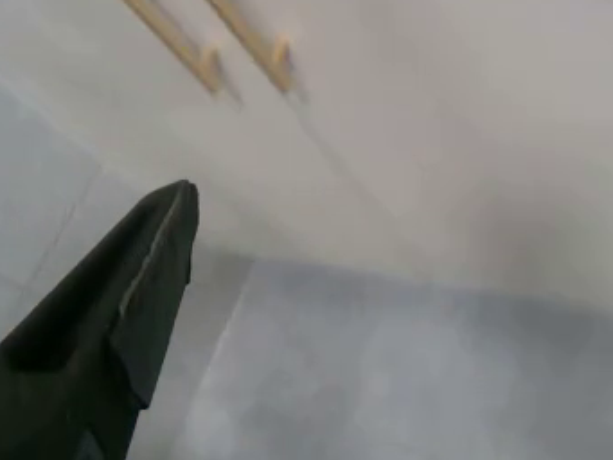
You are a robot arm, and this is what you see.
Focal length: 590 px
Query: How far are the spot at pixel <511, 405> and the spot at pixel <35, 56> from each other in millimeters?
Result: ~749 mm
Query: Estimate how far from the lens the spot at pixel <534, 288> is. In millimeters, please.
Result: ~731 mm
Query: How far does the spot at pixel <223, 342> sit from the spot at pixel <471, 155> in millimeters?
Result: ~730 mm
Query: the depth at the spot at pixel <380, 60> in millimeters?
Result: ~449 mm
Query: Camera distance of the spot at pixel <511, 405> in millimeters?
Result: ~822 mm
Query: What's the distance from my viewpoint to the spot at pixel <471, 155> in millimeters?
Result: ~518 mm
